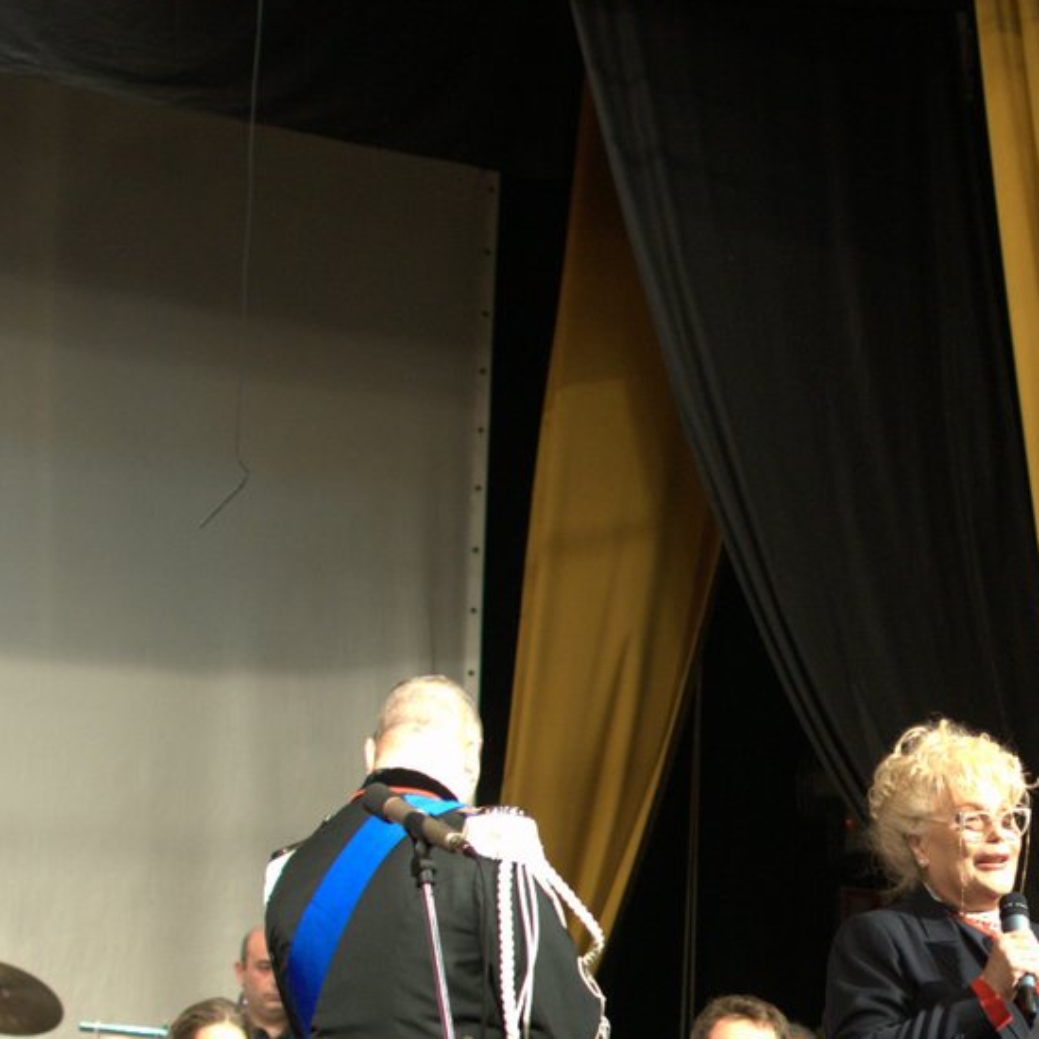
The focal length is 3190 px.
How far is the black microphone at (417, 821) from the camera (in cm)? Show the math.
Opposite edges: (356, 797), (464, 836)
Physical size across the view ≈ 15.8 cm
Apparent size = √((464 - 356)² + (836 - 797)²) = 115 px
Depth = focal length · physical size / apparent size = 3190 · 15.8 / 115 = 438.3 cm
